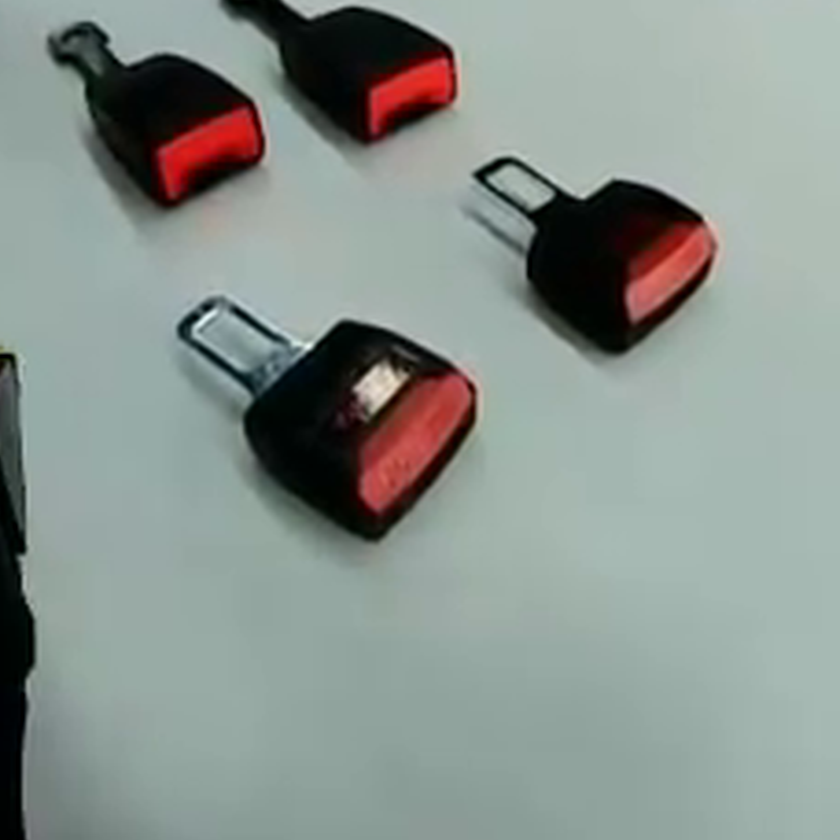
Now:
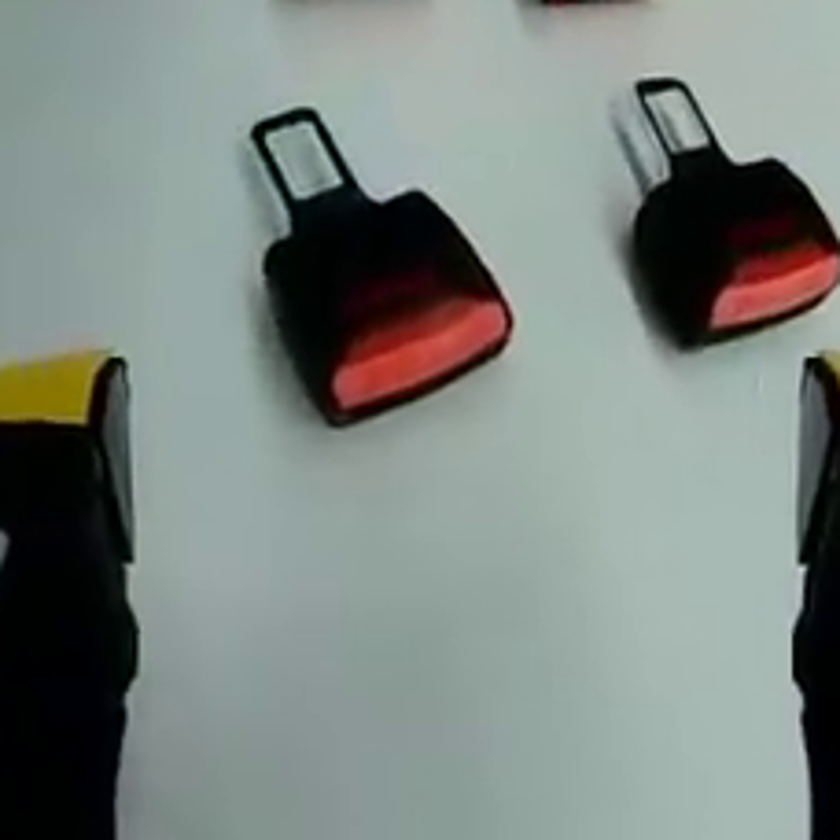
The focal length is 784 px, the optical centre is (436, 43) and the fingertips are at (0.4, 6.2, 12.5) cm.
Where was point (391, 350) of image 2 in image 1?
[389, 451]
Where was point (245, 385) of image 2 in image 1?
[276, 537]
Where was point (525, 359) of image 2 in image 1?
[493, 417]
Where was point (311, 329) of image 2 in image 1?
[312, 466]
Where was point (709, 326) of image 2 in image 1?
[630, 324]
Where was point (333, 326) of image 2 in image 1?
[336, 450]
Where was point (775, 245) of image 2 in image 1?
[649, 237]
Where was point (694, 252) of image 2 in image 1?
[586, 272]
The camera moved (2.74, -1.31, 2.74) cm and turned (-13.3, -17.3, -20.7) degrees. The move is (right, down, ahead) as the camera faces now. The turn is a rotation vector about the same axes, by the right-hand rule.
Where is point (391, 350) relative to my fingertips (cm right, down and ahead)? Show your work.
Same point in image 1: (389, 451)
Lens distortion: too large to triangulate
Depth by eye ≈ 17.1 cm
Right of the camera ≈ -1.0 cm
Down from the camera ≈ 7.1 cm
From the fingertips = (right, down, depth) - fingertips = (-1.0, 7.1, 17.1) - (0.4, 6.2, 12.5) = (-1.4, 0.9, 4.6) cm
If I closed now, would that point be between the fingertips? no
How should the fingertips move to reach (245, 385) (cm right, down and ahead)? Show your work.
Same point in image 1: (276, 537)
Lens distortion: too large to triangulate
Depth by eye ≈ 18.1 cm
Right of the camera ≈ -4.8 cm
Down from the camera ≈ 8.7 cm
From the fingertips = (right, down, depth) - fingertips = (-4.8, 8.7, 18.1) - (0.4, 6.2, 12.5) = (-5.2, 2.5, 5.6) cm
If I closed now, would that point be between the fingertips? no
